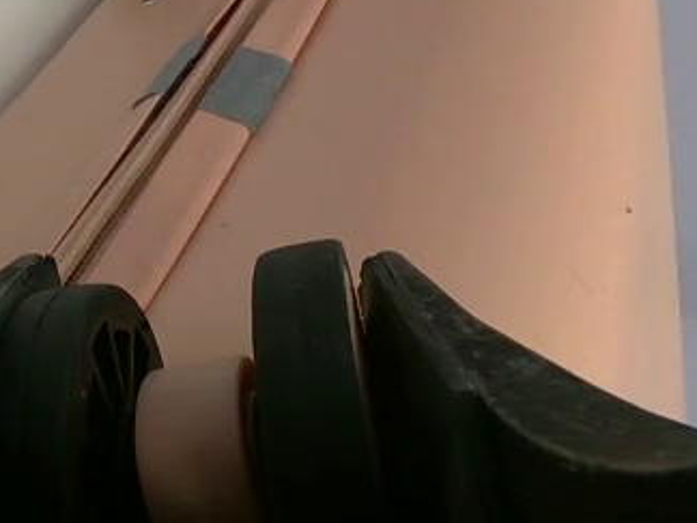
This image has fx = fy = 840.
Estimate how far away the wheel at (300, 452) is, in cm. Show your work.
Actual size ≈ 1.3 cm
Edges: (257, 460), (372, 441)
Apparent size = √((372 − 257)² + (460 − 441)²) = 117 px
Depth = focal length × actual size ÷ apparent size = 840 × 1.3 ÷ 117 = 9.3 cm
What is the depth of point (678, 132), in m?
0.709
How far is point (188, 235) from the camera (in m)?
0.194
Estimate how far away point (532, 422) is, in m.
0.074
